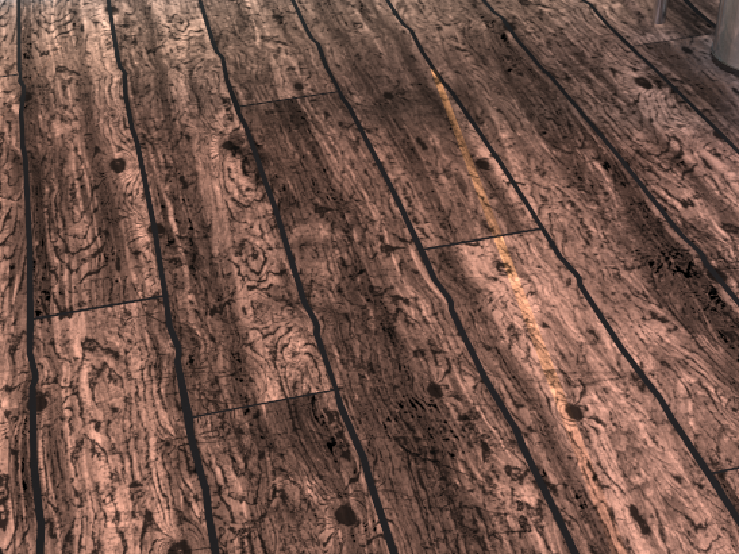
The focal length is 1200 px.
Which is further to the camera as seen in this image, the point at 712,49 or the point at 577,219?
the point at 712,49

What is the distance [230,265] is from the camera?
6.47 feet

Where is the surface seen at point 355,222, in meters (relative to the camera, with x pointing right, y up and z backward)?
(-0.02, 0.09, -2.06)

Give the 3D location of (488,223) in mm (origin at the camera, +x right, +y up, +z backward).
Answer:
(202, 91, -2035)

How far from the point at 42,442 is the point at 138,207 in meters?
0.58

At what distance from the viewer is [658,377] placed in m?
1.71

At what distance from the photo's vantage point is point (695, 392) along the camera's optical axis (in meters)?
1.68

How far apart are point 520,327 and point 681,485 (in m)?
0.37

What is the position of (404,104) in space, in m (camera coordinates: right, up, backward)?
(0.07, 0.34, -2.38)

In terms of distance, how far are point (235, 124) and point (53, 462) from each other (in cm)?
92

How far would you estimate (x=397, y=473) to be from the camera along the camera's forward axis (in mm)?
1592

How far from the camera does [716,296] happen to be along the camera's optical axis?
6.07ft

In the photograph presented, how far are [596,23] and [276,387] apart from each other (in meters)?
1.33

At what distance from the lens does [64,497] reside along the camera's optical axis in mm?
1585

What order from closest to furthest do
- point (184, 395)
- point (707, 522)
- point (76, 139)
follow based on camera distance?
1. point (707, 522)
2. point (184, 395)
3. point (76, 139)

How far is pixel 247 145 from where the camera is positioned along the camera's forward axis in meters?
2.28

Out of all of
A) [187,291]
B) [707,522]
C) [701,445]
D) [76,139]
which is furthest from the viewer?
[76,139]

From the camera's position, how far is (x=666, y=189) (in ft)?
6.87

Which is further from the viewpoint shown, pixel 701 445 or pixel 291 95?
pixel 291 95

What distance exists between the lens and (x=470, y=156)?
7.26ft

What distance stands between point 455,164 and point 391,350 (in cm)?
53

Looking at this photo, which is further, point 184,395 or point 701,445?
point 184,395

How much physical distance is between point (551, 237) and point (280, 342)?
0.50m
